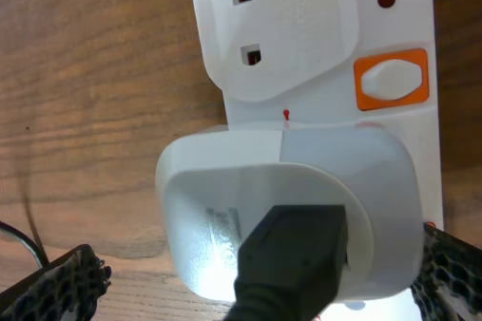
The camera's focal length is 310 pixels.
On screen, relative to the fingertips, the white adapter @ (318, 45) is higher.
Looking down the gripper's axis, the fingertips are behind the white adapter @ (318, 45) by 2.3 cm.
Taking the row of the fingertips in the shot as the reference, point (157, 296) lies below it.
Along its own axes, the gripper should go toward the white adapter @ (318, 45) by 2.3 cm right and 6.1 cm up.
